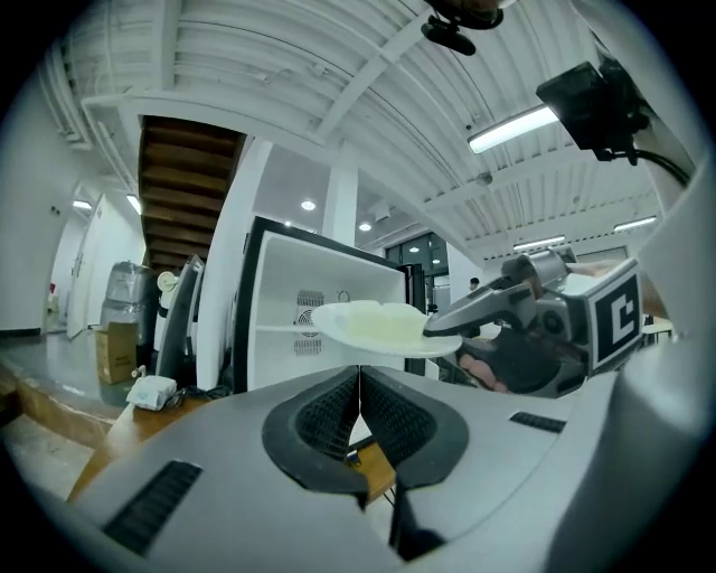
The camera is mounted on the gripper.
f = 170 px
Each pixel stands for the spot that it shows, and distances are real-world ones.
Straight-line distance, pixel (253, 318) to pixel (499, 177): 3.05 meters.
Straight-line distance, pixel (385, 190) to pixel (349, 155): 0.72 meters.
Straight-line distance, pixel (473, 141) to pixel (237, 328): 2.15 meters.
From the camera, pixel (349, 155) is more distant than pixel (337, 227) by 0.24 meters.
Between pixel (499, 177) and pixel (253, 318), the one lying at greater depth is pixel (499, 177).
